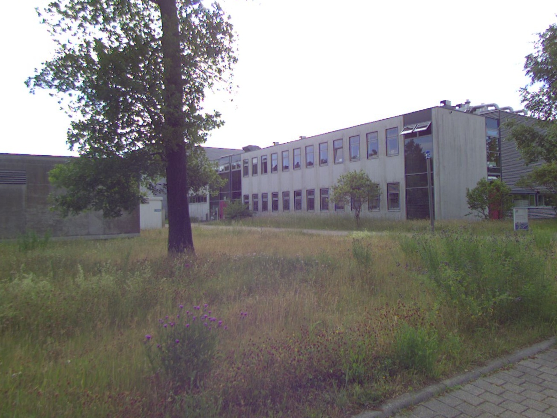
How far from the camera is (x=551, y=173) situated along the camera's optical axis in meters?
24.6

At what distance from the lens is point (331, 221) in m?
30.7

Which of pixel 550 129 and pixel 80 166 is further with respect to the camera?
pixel 550 129

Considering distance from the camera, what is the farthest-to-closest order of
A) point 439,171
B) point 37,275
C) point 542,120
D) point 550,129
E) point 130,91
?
point 439,171, point 542,120, point 550,129, point 130,91, point 37,275

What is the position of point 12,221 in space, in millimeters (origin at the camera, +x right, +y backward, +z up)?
(-11806, -18625, -539)

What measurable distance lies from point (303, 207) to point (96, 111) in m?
30.2

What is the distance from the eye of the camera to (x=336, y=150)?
1454 inches

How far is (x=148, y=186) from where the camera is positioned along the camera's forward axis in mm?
11264

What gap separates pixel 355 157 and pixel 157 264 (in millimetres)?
28327

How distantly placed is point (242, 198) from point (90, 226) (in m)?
29.5

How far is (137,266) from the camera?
845cm

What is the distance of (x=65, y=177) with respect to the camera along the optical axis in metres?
11.5

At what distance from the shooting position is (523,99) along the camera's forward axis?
752 inches

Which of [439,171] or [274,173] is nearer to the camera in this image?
[439,171]

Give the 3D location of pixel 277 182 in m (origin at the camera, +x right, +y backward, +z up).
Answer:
(-0.09, -43.80, 2.60)

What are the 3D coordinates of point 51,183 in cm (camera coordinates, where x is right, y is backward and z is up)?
(-640, -1182, 69)

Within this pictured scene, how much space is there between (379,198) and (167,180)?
23819 millimetres

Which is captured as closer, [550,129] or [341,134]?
[550,129]

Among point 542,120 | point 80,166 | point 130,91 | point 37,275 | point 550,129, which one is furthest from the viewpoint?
point 542,120

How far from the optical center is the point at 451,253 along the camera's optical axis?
5.55m

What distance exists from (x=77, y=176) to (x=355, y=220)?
21.6 metres

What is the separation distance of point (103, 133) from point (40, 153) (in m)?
11.1

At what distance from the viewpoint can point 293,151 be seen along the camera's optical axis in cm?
4149
